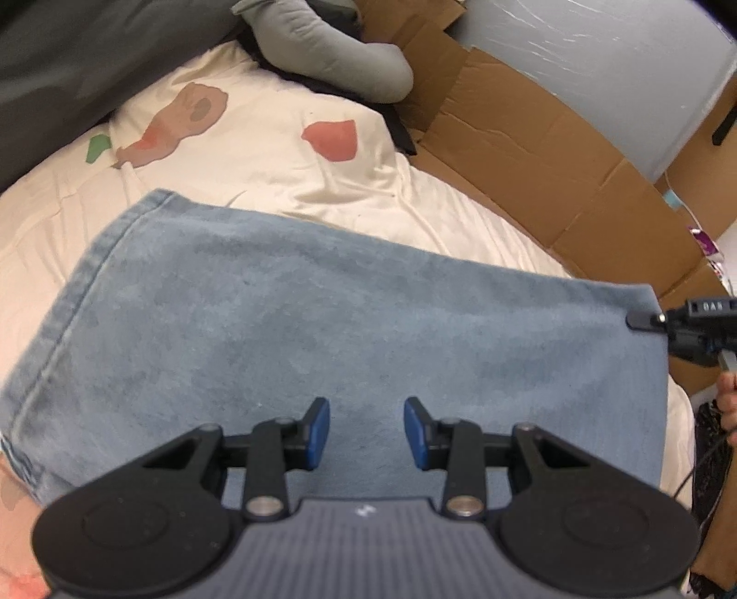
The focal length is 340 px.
est. distance the light blue denim garment at (323, 332) to the cream bed sheet at (277, 184) = 18.8 centimetres
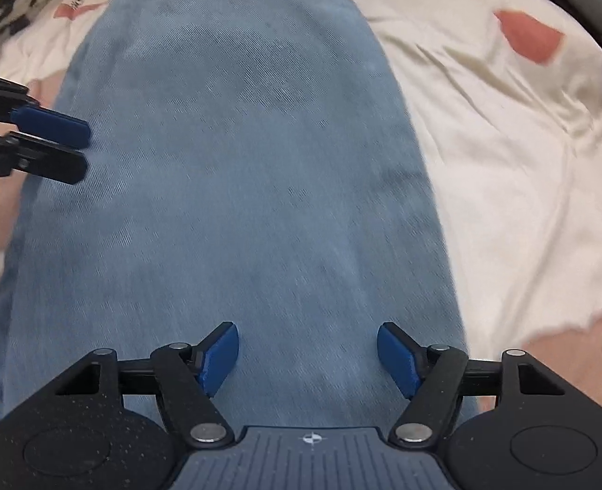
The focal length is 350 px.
est. distance the jeans at (233, 192) to the spot at (83, 204) = 10.2 centimetres
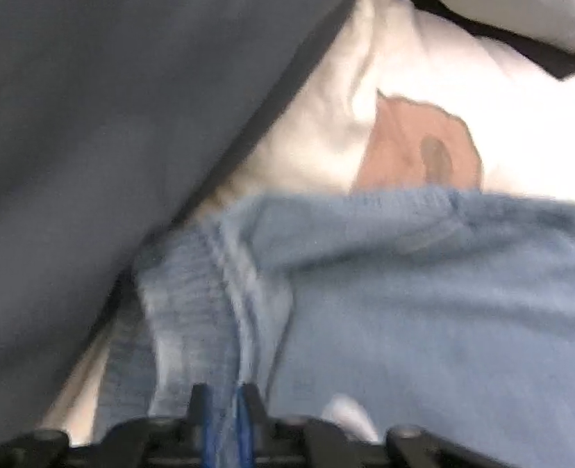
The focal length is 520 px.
est. distance the jeans at (501, 341) to the cream quilt at (466, 91) = 15.6 centimetres
